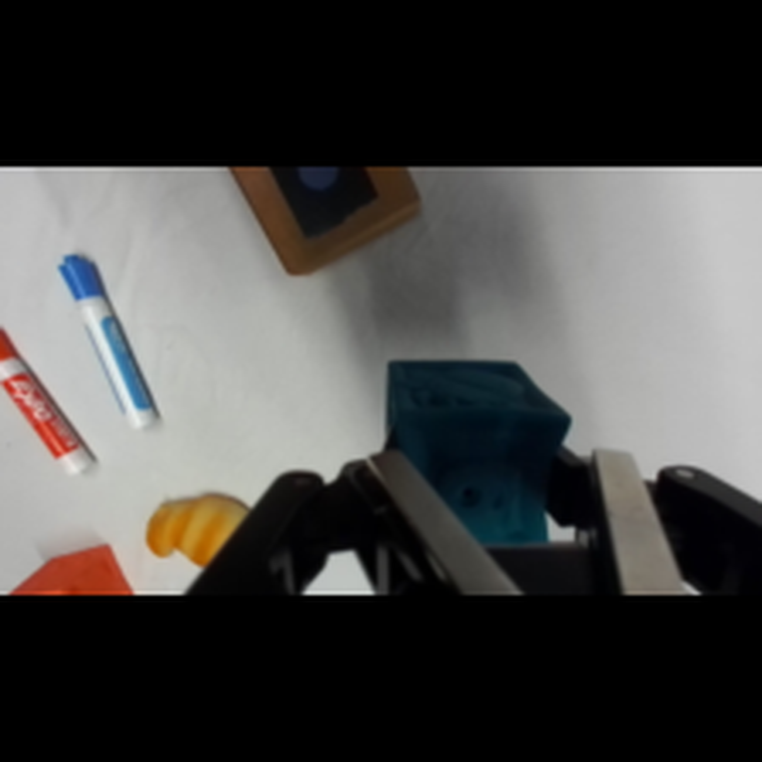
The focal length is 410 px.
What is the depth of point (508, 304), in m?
0.280
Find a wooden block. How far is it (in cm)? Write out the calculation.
Location: (297, 243)
Edges: (260, 221), (406, 221)
Span in pixels = 406 - 260 = 146 px
Actual span ≈ 8.5 cm
Depth = focal length × actual span / span in pixels = 410 × 8.5 / 146 = 23.9 cm
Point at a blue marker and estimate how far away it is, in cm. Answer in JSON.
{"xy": [79, 273], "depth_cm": 27.3}
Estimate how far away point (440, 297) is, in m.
0.281
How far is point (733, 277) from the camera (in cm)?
27.0
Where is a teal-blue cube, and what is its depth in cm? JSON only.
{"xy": [484, 437], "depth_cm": 12.9}
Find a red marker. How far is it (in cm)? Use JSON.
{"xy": [22, 386], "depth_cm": 29.4}
